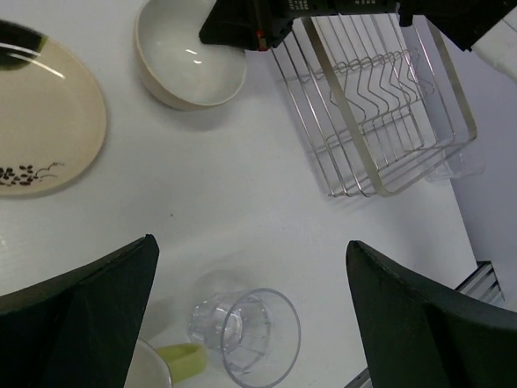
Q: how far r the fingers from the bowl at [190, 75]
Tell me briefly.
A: Looks like 29.7 centimeters.
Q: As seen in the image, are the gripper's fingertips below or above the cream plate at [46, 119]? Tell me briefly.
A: In the image, the gripper's fingertips are below the cream plate at [46, 119].
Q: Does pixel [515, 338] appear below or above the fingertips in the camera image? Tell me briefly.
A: Pixel [515, 338] appears below the fingertips in the camera image.
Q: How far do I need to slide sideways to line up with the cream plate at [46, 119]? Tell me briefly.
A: Maybe 19.4 centimeters to the left.
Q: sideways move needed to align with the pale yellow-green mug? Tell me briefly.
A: Should be 6.5 centimeters to the left.
